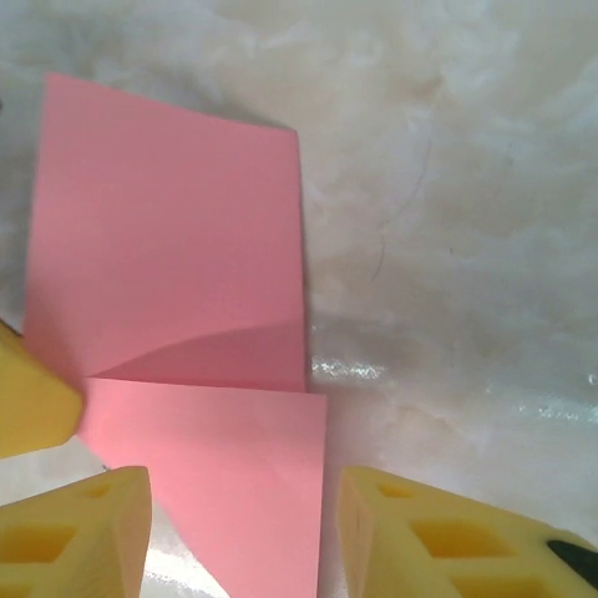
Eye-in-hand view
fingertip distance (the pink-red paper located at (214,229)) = 114 mm.
